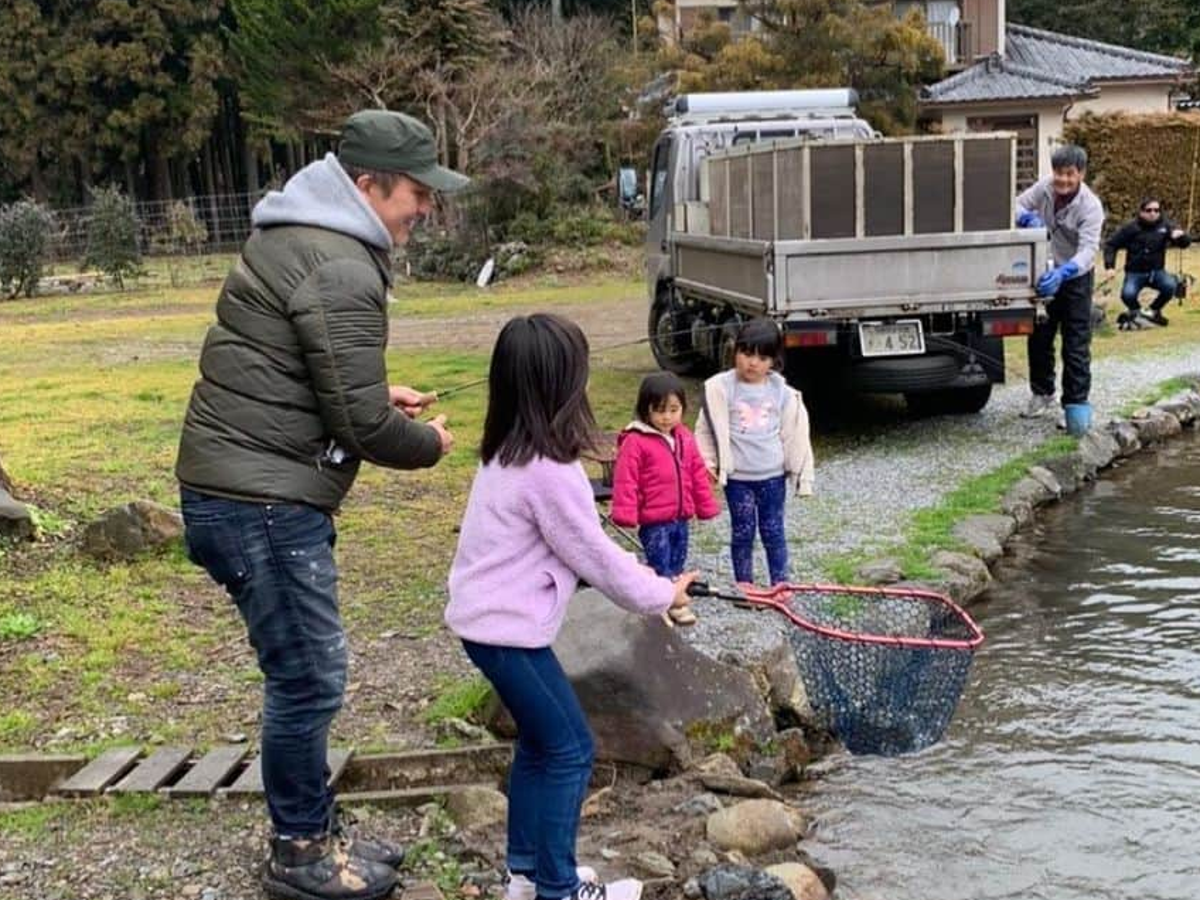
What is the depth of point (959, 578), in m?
6.520
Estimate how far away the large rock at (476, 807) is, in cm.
399.6
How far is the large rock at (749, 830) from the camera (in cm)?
409.4
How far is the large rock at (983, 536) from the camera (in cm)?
717.6
